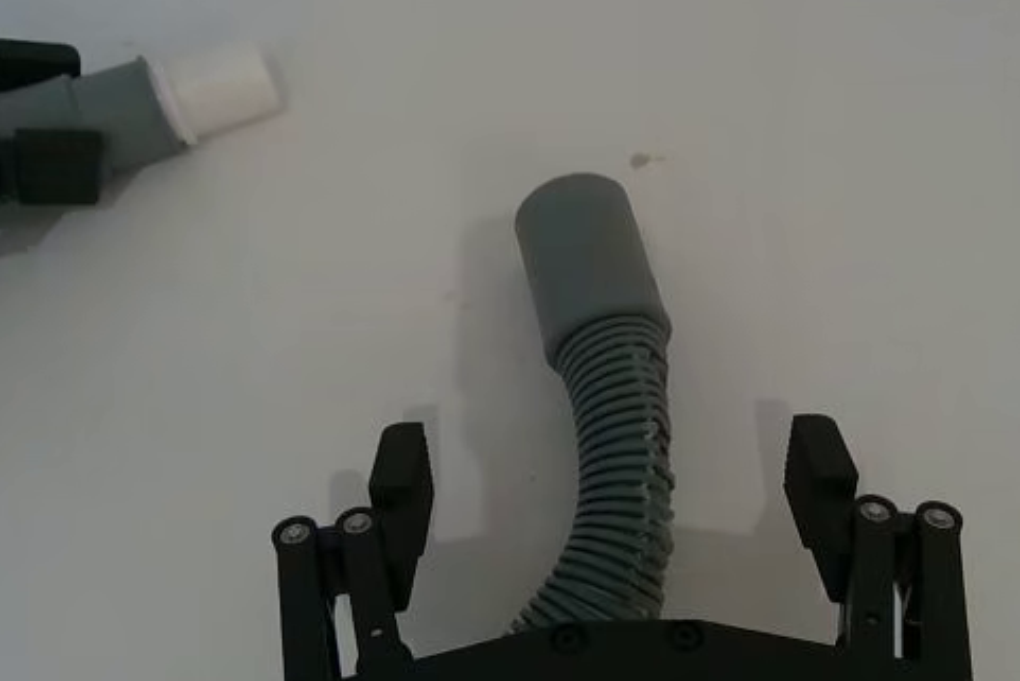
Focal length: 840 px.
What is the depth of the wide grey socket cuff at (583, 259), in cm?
16.4
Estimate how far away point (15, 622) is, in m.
0.157
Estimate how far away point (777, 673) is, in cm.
10.7
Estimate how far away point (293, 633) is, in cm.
13.1
